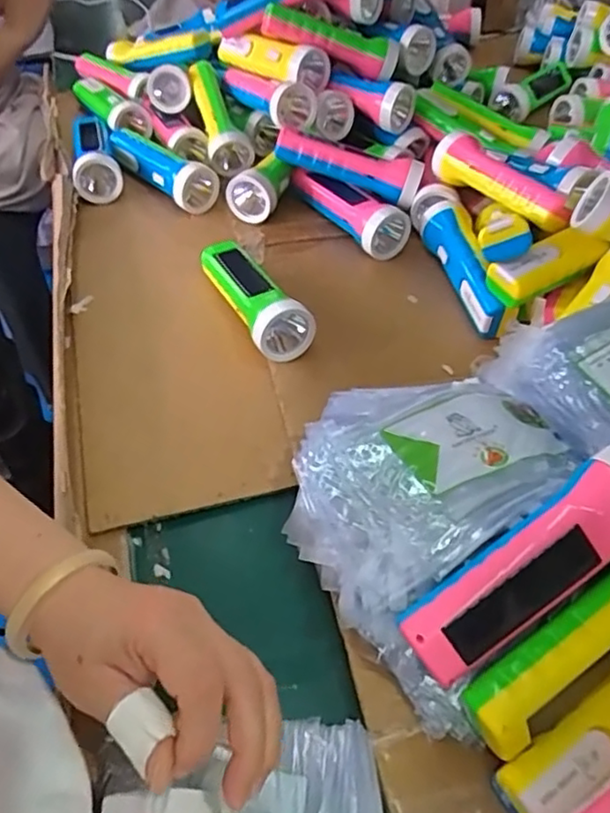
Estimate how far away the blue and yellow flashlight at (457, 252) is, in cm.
64.5
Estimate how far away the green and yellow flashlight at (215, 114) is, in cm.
79.6
